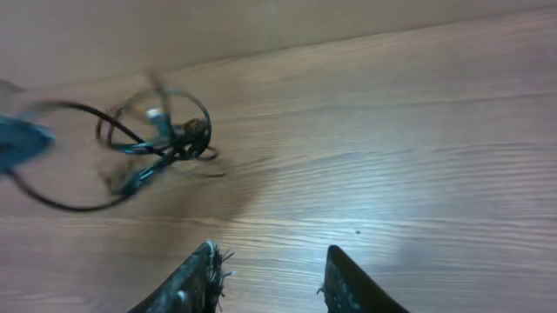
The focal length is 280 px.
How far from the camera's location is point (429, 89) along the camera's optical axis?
1.698 feet

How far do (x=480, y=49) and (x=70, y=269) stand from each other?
3.105 ft

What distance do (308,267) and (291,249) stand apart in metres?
0.041

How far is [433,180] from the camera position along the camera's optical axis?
0.469 metres

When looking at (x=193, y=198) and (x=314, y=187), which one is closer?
(x=314, y=187)

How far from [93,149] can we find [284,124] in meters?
0.495

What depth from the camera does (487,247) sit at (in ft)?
1.379

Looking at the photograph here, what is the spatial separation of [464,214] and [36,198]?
93.7 cm

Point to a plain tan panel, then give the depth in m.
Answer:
(260,25), 0.579 m

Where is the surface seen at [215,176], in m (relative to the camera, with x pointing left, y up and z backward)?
(0.125, -0.045, -0.584)

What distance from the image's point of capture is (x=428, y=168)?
47.7cm

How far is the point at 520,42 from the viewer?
0.499 m

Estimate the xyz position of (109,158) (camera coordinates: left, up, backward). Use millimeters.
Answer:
(404, -9, -680)

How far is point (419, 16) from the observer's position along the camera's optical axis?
53.7 centimetres

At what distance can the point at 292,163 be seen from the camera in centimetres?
54.7

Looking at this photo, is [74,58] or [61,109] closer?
[74,58]

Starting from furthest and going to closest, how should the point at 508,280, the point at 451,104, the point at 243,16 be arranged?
the point at 243,16, the point at 451,104, the point at 508,280

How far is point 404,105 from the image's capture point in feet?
1.712
